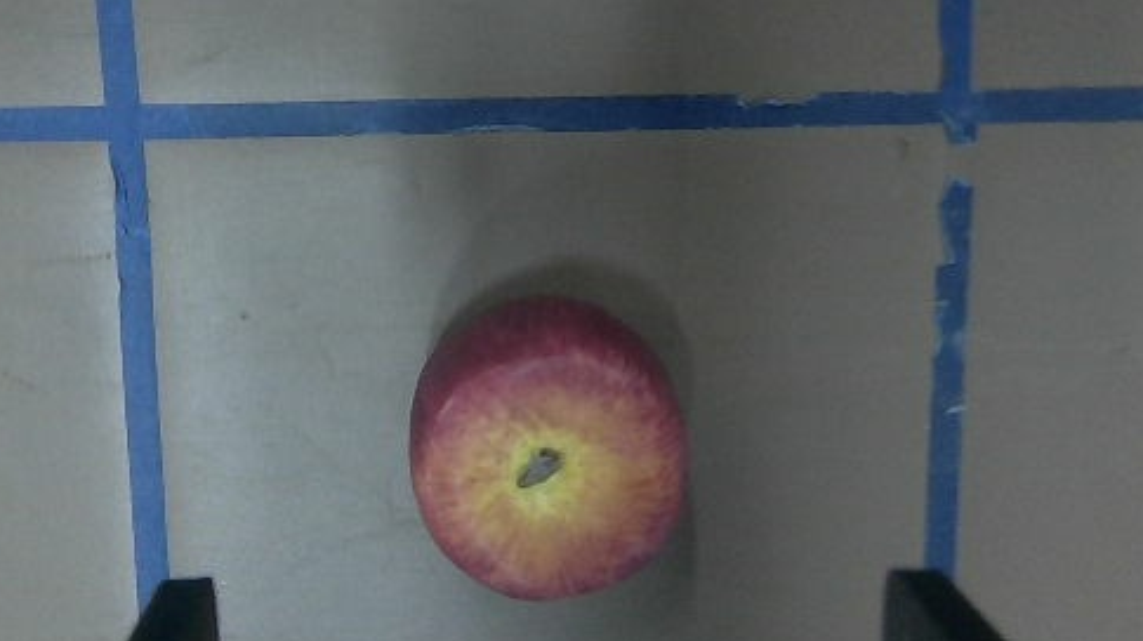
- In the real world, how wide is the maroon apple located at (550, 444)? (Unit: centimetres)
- 6.5 cm
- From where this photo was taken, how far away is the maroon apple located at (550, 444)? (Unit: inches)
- 9.9 in
